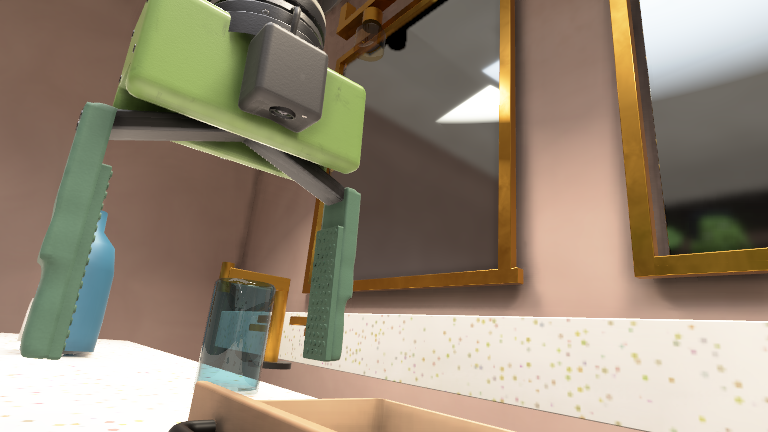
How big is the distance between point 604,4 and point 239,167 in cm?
192.5

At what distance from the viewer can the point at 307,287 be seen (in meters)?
1.568

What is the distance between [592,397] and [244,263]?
77.21 inches

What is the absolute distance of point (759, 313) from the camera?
625mm

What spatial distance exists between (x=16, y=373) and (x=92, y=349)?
0.290m

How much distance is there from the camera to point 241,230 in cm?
226.6

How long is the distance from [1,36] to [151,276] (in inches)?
46.61

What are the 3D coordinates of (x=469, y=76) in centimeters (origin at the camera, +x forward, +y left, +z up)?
(122.3, -25.7, 42.0)

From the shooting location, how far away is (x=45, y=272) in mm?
137

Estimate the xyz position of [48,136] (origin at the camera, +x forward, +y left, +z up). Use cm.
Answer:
(176.5, 145.8, 34.5)

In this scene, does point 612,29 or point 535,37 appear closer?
point 612,29

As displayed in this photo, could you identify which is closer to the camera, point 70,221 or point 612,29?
point 70,221

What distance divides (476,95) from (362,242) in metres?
0.605

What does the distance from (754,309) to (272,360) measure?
0.857 m

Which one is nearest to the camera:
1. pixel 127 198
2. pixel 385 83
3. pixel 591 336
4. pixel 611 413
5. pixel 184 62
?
pixel 184 62

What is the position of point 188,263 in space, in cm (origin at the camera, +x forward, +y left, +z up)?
(205.5, 99.0, -24.0)

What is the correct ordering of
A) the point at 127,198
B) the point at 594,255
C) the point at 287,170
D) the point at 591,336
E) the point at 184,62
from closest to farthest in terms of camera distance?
1. the point at 184,62
2. the point at 287,170
3. the point at 591,336
4. the point at 594,255
5. the point at 127,198

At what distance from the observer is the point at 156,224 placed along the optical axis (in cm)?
198.8

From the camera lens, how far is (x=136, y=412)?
1.088 feet

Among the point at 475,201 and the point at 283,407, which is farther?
the point at 475,201

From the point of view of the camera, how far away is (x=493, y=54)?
1.171m

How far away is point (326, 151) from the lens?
20.7 cm

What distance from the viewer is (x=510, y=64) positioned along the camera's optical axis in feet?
3.572
